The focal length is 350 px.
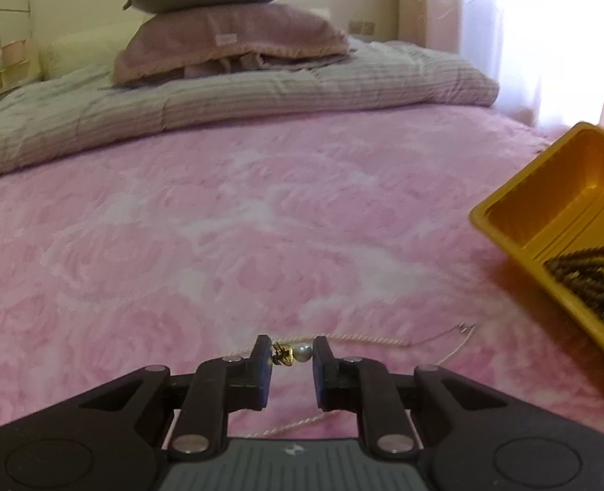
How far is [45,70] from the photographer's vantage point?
1.28 meters

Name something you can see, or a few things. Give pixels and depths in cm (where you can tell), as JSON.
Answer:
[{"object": "pink rose-patterned bedspread", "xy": [209, 225], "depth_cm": 34.0}, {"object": "thin pale chain necklace", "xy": [369, 338]}, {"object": "folded striped quilt", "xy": [209, 98], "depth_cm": 56.1}]

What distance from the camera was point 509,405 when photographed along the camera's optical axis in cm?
6.5

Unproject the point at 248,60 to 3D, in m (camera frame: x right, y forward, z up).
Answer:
(-0.103, 0.610, 0.363)

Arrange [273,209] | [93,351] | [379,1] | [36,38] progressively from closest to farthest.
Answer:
1. [93,351]
2. [273,209]
3. [36,38]
4. [379,1]

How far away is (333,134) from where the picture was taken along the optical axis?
0.56 meters

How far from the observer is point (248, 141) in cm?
53.5

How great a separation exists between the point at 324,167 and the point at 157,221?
22.8cm

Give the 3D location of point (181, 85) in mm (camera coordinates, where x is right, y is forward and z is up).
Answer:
(-213, 552, 287)

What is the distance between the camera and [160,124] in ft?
1.82

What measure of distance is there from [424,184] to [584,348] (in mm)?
282

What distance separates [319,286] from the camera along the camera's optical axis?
27.1cm

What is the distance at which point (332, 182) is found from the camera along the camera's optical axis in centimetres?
42.0

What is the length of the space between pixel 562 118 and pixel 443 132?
912 millimetres

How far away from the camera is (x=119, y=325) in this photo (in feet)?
0.75

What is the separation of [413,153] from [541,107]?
1072mm

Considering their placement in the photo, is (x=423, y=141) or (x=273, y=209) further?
(x=423, y=141)

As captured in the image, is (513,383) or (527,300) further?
(527,300)
